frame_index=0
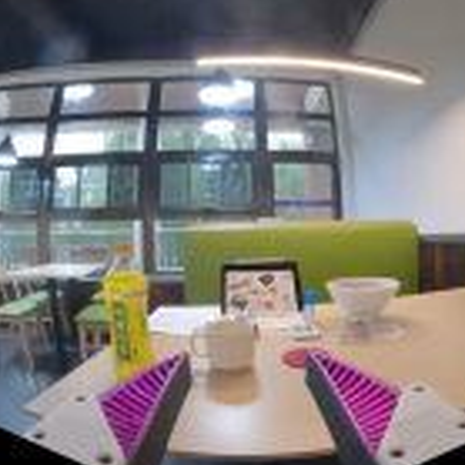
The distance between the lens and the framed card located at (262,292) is 89.7 cm.
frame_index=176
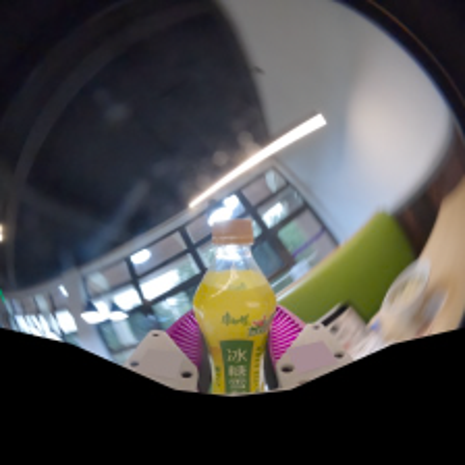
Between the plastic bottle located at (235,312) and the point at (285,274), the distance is 316.3 cm.
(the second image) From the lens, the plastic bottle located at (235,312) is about 8.7 cm away.
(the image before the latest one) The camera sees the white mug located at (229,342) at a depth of 44.4 cm.
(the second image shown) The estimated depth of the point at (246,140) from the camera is 277.6 cm.
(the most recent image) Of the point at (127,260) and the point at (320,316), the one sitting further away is the point at (127,260).
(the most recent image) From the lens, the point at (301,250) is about 312.7 cm away.
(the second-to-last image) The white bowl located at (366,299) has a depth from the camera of 63.4 cm.
